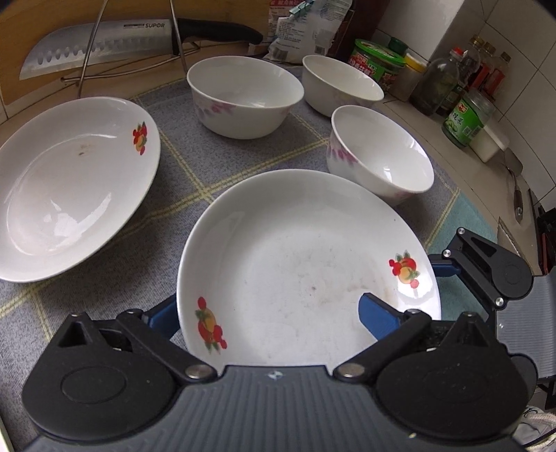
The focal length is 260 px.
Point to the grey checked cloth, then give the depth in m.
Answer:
(146, 229), 0.164 m

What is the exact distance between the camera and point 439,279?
214 millimetres

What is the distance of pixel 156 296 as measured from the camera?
14.5cm

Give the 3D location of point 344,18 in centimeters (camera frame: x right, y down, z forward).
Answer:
(11.7, -36.2, 31.3)

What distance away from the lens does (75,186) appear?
160 mm

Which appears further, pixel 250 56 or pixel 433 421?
pixel 250 56

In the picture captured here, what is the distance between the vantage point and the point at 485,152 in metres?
0.42

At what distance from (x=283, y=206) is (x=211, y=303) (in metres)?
0.09

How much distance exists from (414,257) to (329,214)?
0.08m

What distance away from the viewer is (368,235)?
0.20m

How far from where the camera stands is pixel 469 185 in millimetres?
344

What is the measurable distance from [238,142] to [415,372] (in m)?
0.23

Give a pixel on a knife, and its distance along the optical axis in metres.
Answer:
(104,45), 0.165 metres

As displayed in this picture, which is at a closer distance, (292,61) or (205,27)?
(205,27)

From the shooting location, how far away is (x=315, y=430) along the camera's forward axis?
0.04 m

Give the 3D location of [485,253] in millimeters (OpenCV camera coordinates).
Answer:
(176, 17, 162)

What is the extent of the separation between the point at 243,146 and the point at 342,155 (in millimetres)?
93

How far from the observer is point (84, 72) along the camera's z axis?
0.17m

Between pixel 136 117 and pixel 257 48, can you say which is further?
pixel 257 48
